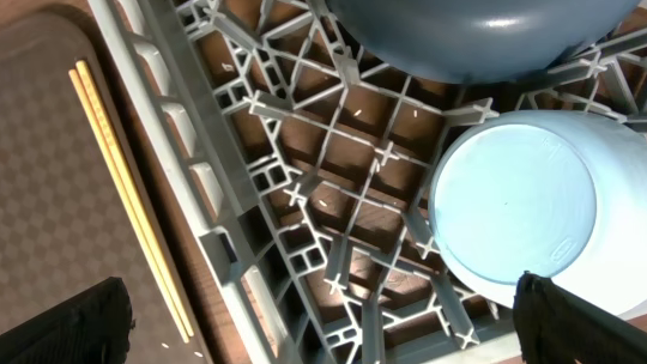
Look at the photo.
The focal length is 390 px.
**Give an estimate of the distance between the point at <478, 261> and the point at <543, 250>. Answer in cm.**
3.1 cm

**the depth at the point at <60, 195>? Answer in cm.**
32.3 cm

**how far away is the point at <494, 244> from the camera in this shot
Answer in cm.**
20.4 cm

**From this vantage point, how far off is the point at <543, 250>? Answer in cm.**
18.9 cm

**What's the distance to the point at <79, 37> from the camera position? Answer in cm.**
30.2 cm

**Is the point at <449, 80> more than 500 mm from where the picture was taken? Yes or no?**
no

